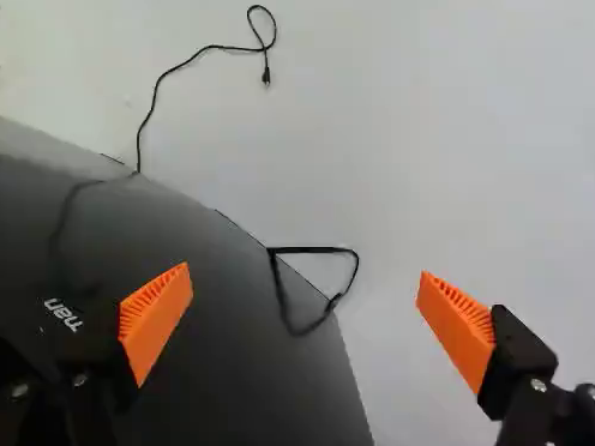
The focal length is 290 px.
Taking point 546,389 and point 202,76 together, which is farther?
point 202,76

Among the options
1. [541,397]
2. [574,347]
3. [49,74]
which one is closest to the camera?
[541,397]

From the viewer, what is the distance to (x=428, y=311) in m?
0.17

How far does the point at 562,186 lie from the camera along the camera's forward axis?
2.898 feet

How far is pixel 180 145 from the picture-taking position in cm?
95.6

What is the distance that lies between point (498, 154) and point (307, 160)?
619mm

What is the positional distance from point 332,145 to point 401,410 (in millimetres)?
846

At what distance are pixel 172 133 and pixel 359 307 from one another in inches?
32.67

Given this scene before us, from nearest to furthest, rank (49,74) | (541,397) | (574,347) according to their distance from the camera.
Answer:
(541,397), (574,347), (49,74)

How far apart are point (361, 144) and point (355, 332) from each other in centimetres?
59.6

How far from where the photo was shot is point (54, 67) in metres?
0.99

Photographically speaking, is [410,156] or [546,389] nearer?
[546,389]

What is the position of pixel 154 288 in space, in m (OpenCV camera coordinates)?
(-0.075, 0.034, 0.154)

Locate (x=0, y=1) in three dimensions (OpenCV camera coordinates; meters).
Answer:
(-1.103, -0.821, 1.021)

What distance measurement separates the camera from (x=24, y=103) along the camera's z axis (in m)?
0.99

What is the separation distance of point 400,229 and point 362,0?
2.599 feet

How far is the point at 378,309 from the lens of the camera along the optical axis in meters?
0.89

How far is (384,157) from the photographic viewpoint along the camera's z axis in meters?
0.92

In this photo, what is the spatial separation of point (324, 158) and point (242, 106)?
32.6 cm

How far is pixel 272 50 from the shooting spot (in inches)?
37.58

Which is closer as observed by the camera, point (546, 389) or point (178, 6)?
point (546, 389)

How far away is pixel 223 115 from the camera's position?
0.95 metres

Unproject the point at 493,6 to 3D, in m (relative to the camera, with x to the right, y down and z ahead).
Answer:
(0.671, -0.741, 0.919)
